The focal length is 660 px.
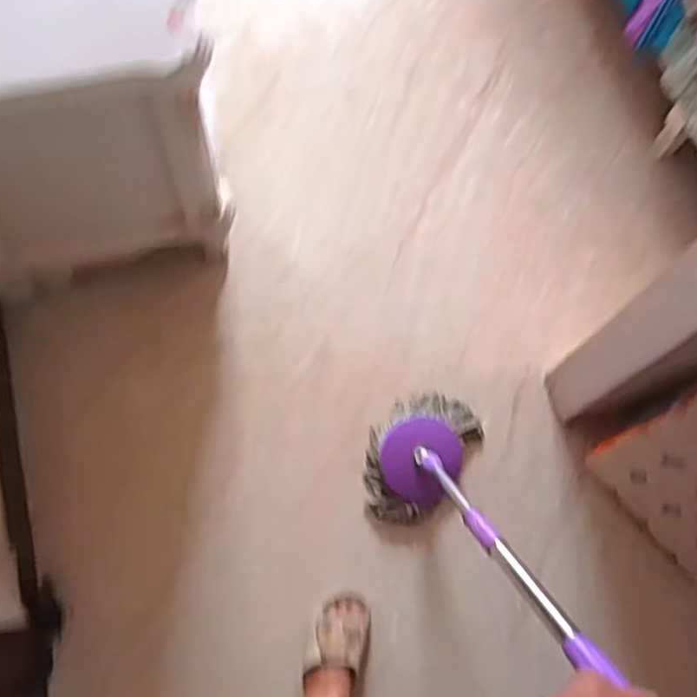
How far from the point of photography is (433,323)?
135.1 cm

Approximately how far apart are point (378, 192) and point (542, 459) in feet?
2.156

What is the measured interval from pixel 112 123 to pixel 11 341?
48.9 cm

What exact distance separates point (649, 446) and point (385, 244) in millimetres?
659

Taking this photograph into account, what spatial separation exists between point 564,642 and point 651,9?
125.3 centimetres

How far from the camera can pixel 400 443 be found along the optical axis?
1.189m

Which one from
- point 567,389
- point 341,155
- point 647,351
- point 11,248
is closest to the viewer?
point 647,351

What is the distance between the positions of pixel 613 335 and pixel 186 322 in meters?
0.757

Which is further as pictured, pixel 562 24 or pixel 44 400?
pixel 562 24

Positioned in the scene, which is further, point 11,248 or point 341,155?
point 341,155

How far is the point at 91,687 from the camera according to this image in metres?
1.042

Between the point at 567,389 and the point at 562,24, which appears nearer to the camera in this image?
the point at 567,389

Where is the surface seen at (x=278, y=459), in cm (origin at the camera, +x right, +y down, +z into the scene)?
(-13.4, 21.6, 121.8)

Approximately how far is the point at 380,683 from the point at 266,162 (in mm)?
1040

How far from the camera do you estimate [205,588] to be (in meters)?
1.119

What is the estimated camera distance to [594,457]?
48.80 inches

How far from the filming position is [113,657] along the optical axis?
107.0 centimetres

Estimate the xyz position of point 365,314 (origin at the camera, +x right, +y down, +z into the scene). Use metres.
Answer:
(0.031, -0.061, 1.363)

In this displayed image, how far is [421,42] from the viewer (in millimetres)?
1573

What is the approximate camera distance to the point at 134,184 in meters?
1.062

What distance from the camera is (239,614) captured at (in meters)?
1.098

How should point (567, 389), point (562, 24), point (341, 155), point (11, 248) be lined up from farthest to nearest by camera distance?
point (562, 24) → point (341, 155) → point (567, 389) → point (11, 248)

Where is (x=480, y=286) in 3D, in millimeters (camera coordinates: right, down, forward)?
(275, -120, 1423)
